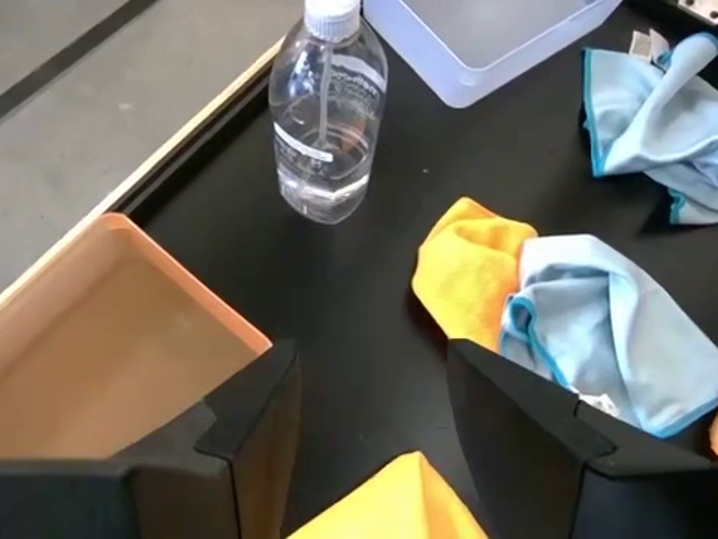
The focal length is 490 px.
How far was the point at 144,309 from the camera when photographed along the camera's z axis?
0.414 m

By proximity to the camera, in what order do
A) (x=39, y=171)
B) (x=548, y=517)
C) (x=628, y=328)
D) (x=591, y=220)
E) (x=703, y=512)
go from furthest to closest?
(x=39, y=171)
(x=591, y=220)
(x=628, y=328)
(x=548, y=517)
(x=703, y=512)

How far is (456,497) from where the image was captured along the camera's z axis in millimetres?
377

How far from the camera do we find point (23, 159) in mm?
1382

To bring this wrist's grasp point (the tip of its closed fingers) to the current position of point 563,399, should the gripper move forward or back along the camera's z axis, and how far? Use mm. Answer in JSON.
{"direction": "back", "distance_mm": 33}

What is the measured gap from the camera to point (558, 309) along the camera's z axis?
0.388m

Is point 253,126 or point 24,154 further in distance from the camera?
point 24,154

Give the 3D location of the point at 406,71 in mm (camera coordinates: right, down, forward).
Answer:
(50, -215, 531)

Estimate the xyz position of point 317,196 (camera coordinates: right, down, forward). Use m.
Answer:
(-0.036, -0.062, 0.417)

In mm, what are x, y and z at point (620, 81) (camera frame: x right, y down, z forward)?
(279, -201, 533)

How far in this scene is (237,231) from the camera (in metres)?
0.450

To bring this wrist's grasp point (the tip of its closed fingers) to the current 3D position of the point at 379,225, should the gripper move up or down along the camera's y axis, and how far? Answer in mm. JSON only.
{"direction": "up", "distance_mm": 62}

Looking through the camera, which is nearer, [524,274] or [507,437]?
[507,437]

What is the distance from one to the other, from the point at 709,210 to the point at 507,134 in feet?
0.677

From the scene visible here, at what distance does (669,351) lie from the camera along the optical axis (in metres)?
0.408

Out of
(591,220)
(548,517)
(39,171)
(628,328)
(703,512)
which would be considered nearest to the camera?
(703,512)

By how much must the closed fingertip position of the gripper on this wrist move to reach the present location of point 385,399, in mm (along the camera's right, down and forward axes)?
(18, 89, 300)

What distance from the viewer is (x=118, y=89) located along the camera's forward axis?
4.903 feet

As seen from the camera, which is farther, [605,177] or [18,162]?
[18,162]

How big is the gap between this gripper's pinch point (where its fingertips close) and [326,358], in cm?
31.3

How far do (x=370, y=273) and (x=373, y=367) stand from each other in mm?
86

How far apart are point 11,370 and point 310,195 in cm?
29.0

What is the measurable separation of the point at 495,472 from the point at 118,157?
1.560m

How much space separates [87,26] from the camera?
5.160 feet

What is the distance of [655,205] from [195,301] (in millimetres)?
456

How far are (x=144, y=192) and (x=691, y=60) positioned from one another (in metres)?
0.549

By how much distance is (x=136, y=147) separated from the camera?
142.3cm
